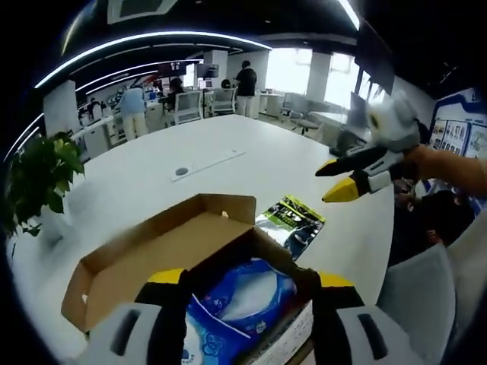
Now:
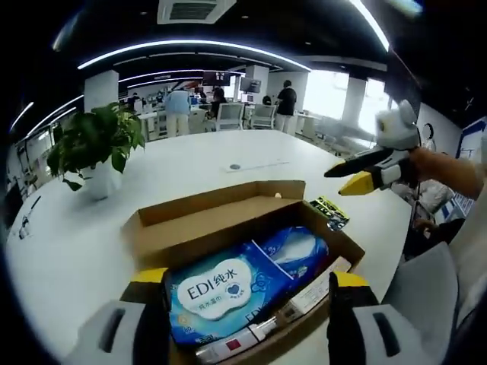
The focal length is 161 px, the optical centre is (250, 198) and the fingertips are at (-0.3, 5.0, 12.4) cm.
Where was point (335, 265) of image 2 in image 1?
[304, 315]
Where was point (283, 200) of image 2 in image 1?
[230, 225]
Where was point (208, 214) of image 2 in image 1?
[151, 249]
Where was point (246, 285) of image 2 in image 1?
[196, 348]
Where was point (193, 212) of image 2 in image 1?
[136, 248]
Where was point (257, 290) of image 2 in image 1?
[209, 353]
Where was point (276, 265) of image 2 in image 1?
[226, 324]
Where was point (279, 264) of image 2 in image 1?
[230, 322]
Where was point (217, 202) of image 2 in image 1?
[159, 231]
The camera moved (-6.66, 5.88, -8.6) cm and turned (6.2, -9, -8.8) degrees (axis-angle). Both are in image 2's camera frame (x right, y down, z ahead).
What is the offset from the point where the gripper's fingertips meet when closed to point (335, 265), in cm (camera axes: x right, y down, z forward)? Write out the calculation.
Same point in image 1: (304, 315)
Lens distortion: too large to triangulate
Estimated depth: about 20.4 cm
Right of the camera: about 12.7 cm
Down from the camera: about 10.0 cm
From the fingertips = (right, down, depth) - fingertips = (12.7, 10.0, 20.4) - (-0.3, 5.0, 12.4) = (13.0, 5.0, 8.0) cm
Between the fingers? no
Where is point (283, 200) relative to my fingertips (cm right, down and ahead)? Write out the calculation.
Same point in image 1: (230, 225)
Lens distortion: small
With the camera's turn undone = (230, 225) rotated by (-6.2, 9, 8.8) degrees = (250, 241)
Shift in y = 241 - 200 = 41 px
Pixels from centre = 241 - 198 = 43 px
Depth = (focal length * move down - pixels from centre * move ahead) / shift = (161 * 5.88 - 43 * (-8.6)) / 41 = (946.68 - (-369.8)) / 41 = 1316.48 / 41 = 32.1 cm
Right of the camera = (x - centre x) * depth / focal length = (283 - 250) * 32.1 / 161 = 6.6 cm
Down from the camera = (y - centre y) * depth / focal length = (200 - 198) * 32.1 / 161 = 0.4 cm
From the fingertips = (right, down, depth) - fingertips = (6.6, 0.4, 32.1) - (-0.3, 5.0, 12.4) = (6.9, -4.6, 19.7) cm
Between the fingers? no
